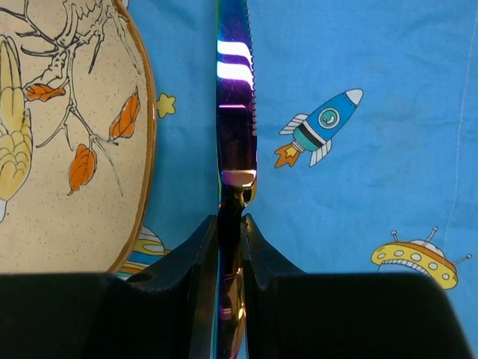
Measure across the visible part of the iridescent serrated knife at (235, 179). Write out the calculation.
True size ≈ 1.7 cm
Edge pixels: (220, 179), (255, 179)
Apparent size = 255 - 220 = 35 px
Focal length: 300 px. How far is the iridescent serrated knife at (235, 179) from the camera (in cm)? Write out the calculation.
Distance from the camera = focal length * true size / apparent size = 300 * 1.7 / 35 = 14.6 cm
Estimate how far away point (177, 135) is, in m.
0.165
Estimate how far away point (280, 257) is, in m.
0.089
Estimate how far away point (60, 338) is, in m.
0.029
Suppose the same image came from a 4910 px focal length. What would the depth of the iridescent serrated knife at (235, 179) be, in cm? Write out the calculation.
Distance from the camera = focal length * true size / apparent size = 4910 * 1.7 / 35 = 238.5 cm
